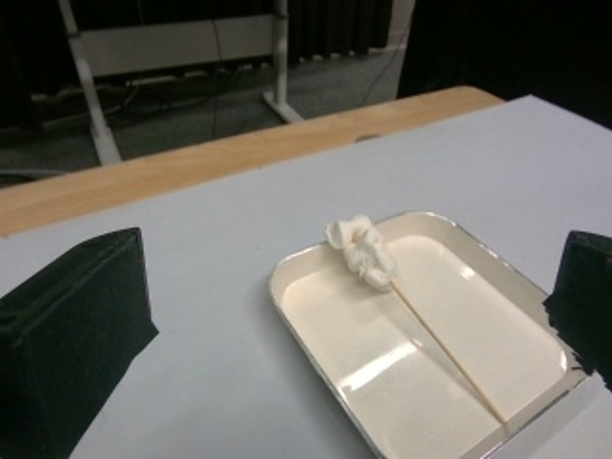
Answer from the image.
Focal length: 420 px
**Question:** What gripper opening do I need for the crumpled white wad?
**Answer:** 0.03m

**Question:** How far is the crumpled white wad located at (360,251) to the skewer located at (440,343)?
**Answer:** 0.07m

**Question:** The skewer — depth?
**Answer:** 0.24m

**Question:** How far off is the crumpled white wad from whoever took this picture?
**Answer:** 0.26m

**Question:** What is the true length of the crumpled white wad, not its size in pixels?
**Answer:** 0.05m

